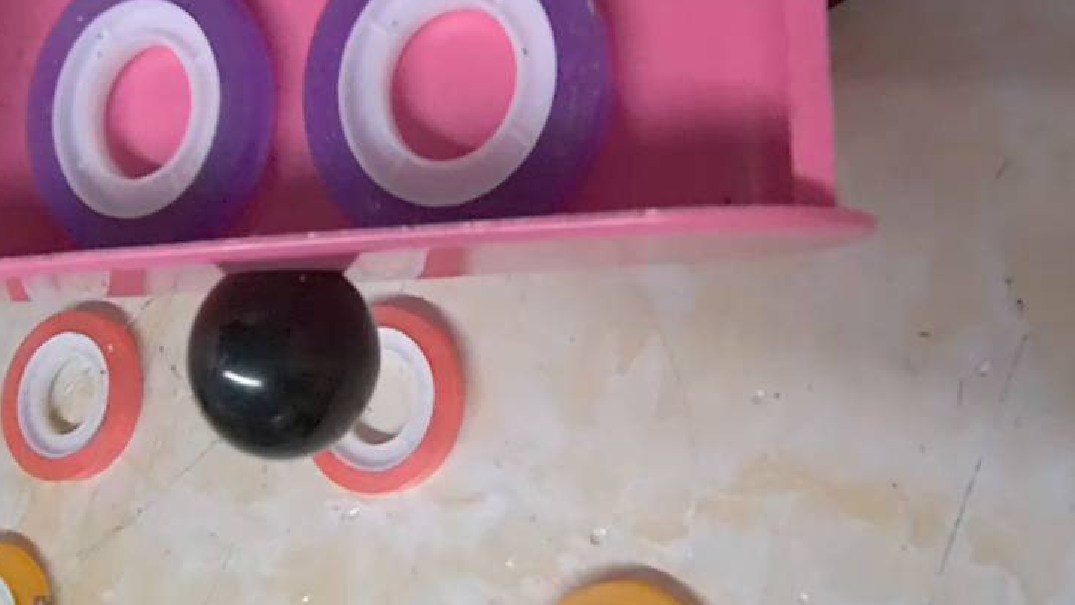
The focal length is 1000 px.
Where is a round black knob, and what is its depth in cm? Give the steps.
Pixel: (283, 333)
Endpoints: (186, 365), (378, 365)
Span in pixels = 378 − 186 = 192 px
Real span ≈ 3.0 cm
Distance = focal length × real span / span in pixels = 1000 × 3.0 / 192 = 15.6 cm
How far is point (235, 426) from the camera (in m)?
0.159
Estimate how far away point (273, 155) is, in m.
0.190
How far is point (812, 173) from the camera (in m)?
0.129
